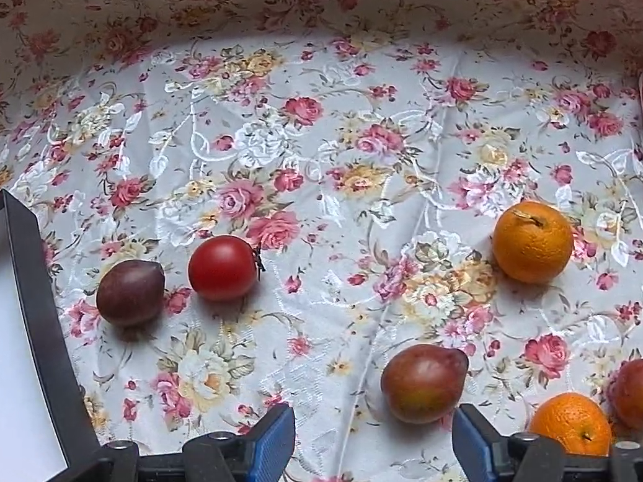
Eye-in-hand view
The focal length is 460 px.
(1) What width must the gripper clear to close on the reddish plum?
[A] 21mm [B] 7mm [C] 12mm [D] 37mm
Solution: D
(2) What's the straight distance from the black box at (44, 299) over to the reddish plum at (423, 383)?
[A] 213mm [B] 335mm [C] 136mm
Solution: A
